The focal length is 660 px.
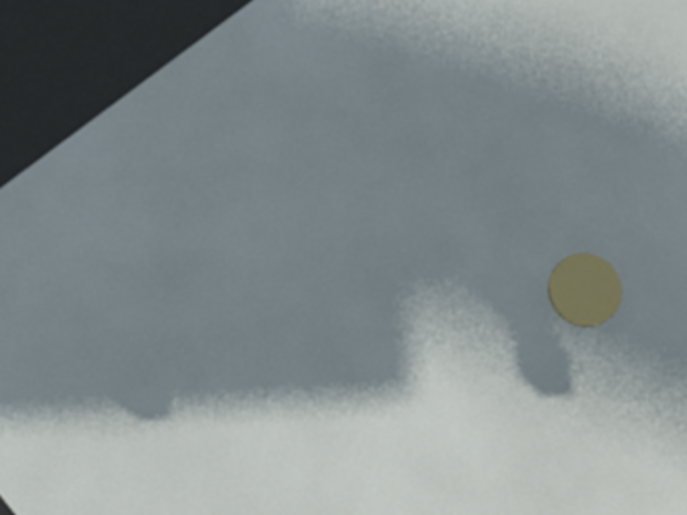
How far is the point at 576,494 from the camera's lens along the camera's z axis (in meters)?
0.180

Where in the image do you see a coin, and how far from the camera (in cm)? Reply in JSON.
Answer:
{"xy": [585, 289], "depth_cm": 19.0}

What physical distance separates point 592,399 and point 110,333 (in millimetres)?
140

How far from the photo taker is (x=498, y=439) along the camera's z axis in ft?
0.605

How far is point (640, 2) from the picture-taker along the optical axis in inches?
8.36

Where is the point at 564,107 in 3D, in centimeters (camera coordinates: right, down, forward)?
(7.1, -4.8, 20.5)

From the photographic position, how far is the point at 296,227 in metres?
0.201

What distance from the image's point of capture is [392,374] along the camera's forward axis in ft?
0.623

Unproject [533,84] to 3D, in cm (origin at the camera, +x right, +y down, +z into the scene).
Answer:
(6.1, -5.6, 20.8)

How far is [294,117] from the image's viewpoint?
209 millimetres

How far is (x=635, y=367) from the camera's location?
0.186 metres

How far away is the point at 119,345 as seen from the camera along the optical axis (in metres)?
0.196

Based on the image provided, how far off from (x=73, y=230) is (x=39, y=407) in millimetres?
51
